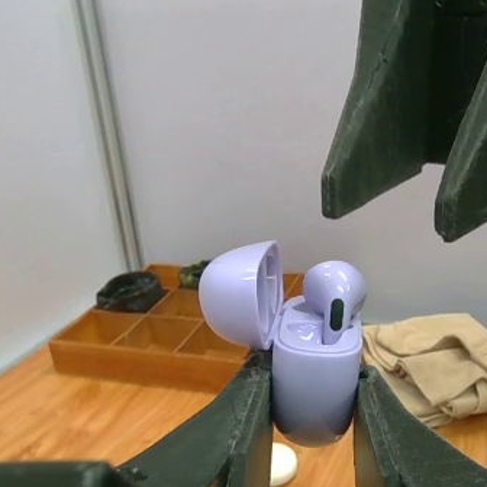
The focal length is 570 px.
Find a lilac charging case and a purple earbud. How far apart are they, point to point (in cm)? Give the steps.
Lilac charging case: at (241, 289), depth ≈ 12.4 cm
Purple earbud: at (334, 283), depth ≈ 13.2 cm
Difference across the image ≈ 2.1 cm
Depth difference = 13.2 - 12.4 = 0.8 cm
Straight-line distance = √(difference across the image² + depth difference²) = √(2.1² + 0.8²) = 2.2 cm
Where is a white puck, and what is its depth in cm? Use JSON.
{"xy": [283, 455], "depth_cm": 54.9}
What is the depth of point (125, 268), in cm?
100.6
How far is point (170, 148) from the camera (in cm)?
89.7
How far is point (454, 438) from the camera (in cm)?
58.9
